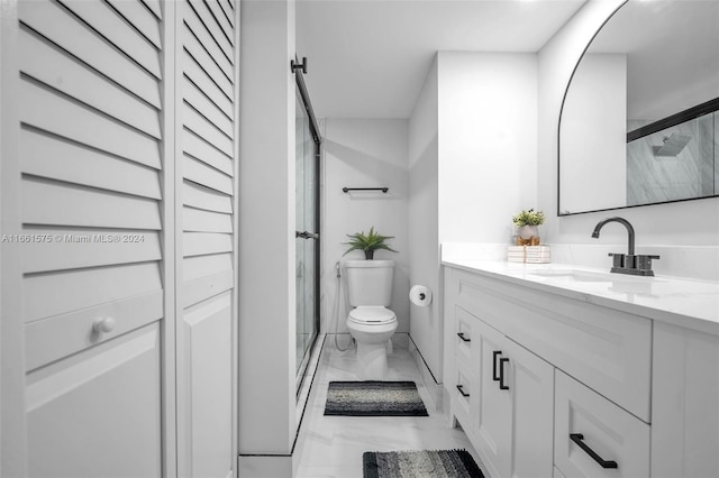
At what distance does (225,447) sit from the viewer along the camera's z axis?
1180 millimetres

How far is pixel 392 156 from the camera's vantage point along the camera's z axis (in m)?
3.22

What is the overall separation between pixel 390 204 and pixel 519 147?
1363 millimetres

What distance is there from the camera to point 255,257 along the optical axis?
133 cm

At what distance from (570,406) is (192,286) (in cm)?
104

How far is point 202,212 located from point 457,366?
1416 mm

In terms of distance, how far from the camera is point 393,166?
3.22 m

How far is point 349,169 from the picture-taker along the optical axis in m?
3.22

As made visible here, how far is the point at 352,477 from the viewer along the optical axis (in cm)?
143

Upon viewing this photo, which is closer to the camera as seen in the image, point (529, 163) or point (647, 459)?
point (647, 459)

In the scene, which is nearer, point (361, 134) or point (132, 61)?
point (132, 61)

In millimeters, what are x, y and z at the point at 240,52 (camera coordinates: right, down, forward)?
(-468, -738, 1318)

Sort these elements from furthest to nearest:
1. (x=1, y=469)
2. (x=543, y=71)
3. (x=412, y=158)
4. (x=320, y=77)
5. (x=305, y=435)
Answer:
1. (x=412, y=158)
2. (x=320, y=77)
3. (x=543, y=71)
4. (x=305, y=435)
5. (x=1, y=469)

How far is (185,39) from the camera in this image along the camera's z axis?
87 centimetres

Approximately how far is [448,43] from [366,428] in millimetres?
2257

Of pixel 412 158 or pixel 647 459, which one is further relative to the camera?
pixel 412 158

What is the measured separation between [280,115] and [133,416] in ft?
3.52

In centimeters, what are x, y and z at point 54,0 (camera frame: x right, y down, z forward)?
(-44, -35, 48)

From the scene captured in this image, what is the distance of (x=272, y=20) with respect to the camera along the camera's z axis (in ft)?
4.32

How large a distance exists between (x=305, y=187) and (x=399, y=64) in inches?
41.4

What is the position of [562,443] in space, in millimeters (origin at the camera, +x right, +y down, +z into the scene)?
(528, 534, 871)

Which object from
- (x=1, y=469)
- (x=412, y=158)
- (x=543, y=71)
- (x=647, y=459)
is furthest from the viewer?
(x=412, y=158)

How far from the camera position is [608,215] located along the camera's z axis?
1.52 meters
